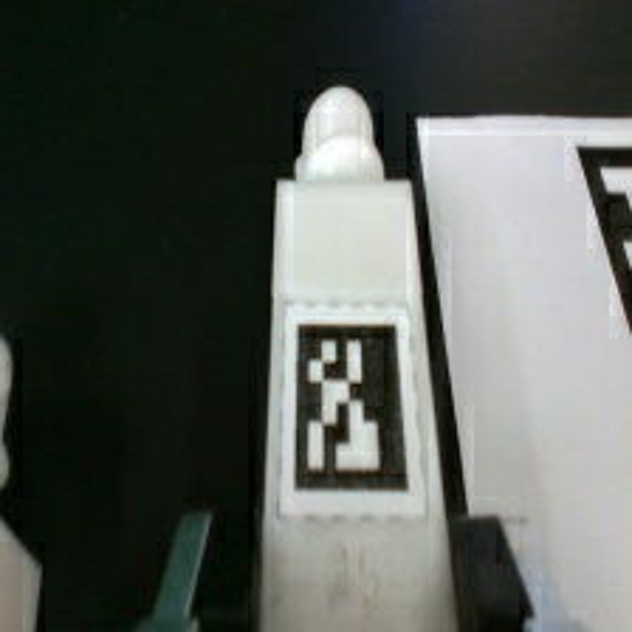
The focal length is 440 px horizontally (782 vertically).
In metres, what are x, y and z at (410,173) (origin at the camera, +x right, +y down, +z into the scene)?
(0.029, -0.025, 0.143)

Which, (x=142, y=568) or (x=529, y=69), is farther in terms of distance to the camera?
(x=529, y=69)

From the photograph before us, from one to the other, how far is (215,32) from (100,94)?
1.69 inches

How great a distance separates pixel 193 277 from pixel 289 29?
7.3 cm

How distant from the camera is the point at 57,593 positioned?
0.320 feet

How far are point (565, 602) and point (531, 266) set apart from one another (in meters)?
0.05

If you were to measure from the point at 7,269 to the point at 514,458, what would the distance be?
0.464 ft

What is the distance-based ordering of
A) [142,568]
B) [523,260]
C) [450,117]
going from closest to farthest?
1. [142,568]
2. [523,260]
3. [450,117]

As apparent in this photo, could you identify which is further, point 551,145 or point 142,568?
point 551,145

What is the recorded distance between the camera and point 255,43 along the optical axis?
0.17m

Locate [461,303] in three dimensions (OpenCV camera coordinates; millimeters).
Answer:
(40, -1, 125)

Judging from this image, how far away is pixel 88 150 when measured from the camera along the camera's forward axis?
0.14m

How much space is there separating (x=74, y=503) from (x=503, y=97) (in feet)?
0.49

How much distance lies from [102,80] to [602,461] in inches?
6.59

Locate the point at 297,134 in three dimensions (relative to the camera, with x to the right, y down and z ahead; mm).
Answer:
(-8, -33, 149)

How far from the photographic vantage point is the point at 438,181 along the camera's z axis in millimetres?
142

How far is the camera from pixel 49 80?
0.518 feet

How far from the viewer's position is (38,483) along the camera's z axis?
0.11 meters

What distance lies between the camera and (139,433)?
0.11 meters

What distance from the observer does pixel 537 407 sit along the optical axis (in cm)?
11.4

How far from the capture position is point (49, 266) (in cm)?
12.9

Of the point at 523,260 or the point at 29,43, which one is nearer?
the point at 523,260

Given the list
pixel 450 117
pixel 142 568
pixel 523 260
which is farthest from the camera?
pixel 450 117
